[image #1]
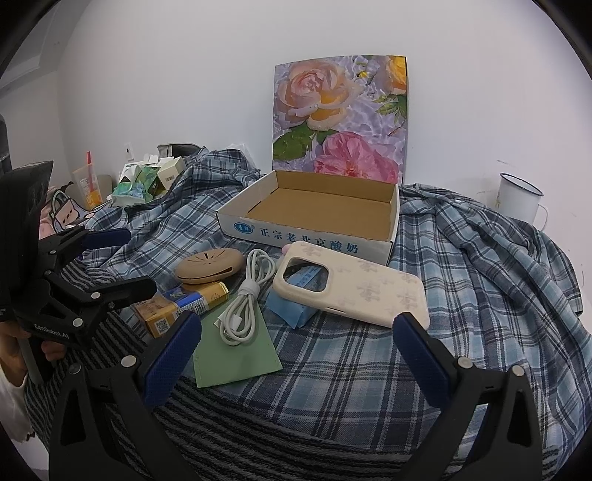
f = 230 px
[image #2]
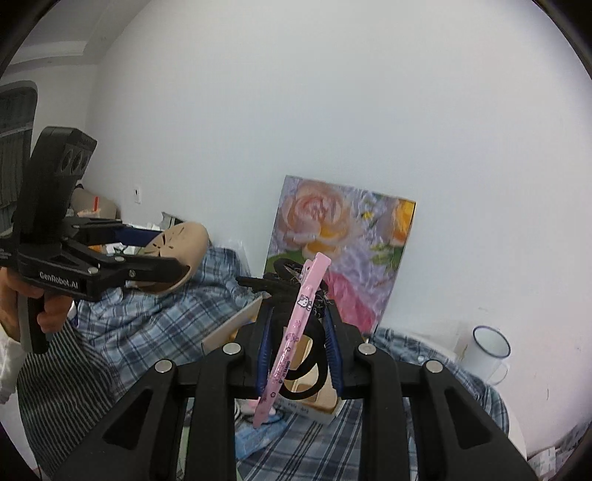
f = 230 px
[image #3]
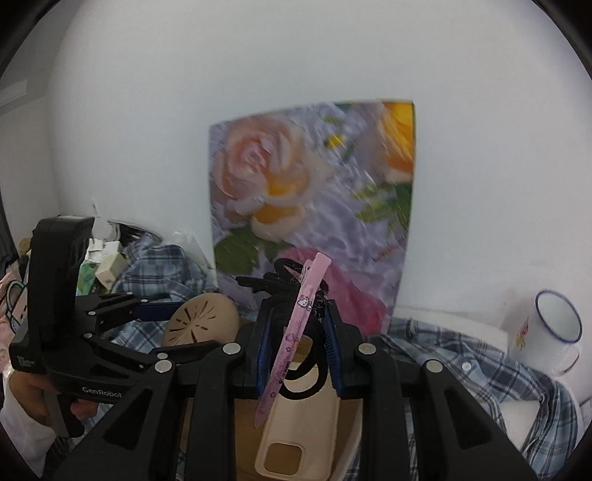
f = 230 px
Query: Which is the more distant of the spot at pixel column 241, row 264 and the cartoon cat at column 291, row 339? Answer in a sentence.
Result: Between the spot at pixel column 241, row 264 and the cartoon cat at column 291, row 339, the greater distance from the camera belongs to the spot at pixel column 241, row 264.
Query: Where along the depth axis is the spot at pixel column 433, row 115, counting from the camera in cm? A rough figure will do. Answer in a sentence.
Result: The scene depth at the spot at pixel column 433, row 115 is 19 cm.
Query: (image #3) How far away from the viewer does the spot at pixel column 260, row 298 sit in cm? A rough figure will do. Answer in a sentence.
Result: From where the picture was taken, the spot at pixel column 260, row 298 is about 35 cm away.
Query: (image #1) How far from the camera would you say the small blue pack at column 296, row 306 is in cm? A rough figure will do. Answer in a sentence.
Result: Looking through the camera, the small blue pack at column 296, row 306 is about 18 cm away.
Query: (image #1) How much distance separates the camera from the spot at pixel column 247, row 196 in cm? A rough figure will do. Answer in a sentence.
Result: The spot at pixel column 247, row 196 has a depth from the camera of 37 cm.
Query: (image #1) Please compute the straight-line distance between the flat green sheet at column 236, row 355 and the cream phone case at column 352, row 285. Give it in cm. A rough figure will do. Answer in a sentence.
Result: The estimated distance from the cream phone case at column 352, row 285 to the flat green sheet at column 236, row 355 is 11 cm.
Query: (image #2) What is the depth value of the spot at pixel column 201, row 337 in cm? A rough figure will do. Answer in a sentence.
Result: The range from the camera to the spot at pixel column 201, row 337 is 39 cm.
